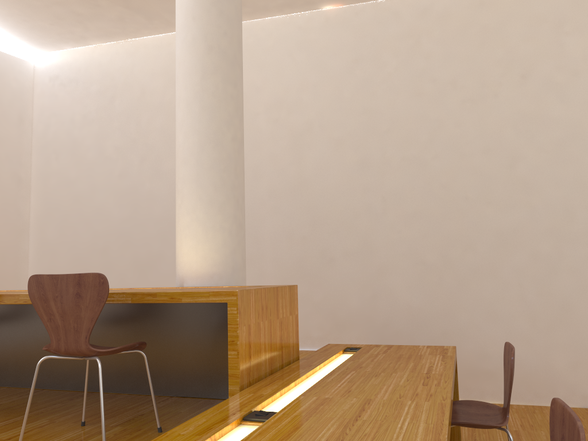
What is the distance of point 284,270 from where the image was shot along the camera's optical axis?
462 cm

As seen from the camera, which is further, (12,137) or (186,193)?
(12,137)

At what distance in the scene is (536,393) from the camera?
3.89 m

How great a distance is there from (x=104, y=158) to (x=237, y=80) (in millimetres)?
2742

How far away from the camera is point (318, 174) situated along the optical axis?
15.1ft

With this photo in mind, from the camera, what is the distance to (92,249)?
5307mm

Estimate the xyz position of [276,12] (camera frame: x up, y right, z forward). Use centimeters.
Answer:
(196, -17, 482)

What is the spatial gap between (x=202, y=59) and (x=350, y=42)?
78.3 inches

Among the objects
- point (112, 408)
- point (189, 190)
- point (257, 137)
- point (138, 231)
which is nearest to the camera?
point (112, 408)

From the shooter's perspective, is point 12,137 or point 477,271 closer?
point 477,271

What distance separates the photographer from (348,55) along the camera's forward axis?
4621 millimetres

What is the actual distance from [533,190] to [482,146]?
54 centimetres

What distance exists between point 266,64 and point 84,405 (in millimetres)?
3532

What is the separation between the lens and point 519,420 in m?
3.50

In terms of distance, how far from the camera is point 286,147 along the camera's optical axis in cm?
473

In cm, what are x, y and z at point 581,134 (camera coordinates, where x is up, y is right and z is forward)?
(67, 224, 396)

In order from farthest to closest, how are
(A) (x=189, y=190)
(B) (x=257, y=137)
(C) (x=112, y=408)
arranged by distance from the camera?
(B) (x=257, y=137), (A) (x=189, y=190), (C) (x=112, y=408)

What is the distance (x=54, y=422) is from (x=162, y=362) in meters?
0.65

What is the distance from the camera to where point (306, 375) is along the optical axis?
224cm

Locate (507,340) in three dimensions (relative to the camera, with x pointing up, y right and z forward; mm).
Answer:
(-939, 1673, 3993)

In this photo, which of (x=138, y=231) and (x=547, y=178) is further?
(x=138, y=231)

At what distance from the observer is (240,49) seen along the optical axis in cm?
326

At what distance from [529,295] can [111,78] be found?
4576 millimetres
